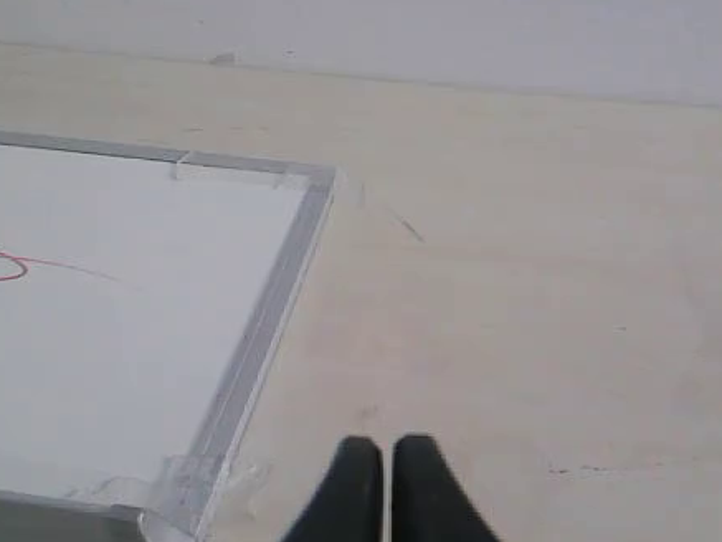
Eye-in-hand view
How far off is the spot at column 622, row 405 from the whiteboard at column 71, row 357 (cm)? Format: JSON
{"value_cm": 25.7}
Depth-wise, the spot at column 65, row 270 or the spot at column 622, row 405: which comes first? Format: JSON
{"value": "spot at column 622, row 405"}
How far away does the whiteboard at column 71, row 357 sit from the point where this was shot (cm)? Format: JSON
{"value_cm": 39.2}
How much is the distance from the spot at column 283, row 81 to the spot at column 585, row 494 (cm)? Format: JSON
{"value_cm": 44.1}
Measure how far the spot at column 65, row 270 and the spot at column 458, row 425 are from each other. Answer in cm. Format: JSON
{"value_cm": 23.1}
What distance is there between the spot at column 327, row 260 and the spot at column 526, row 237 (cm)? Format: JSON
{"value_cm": 12.0}
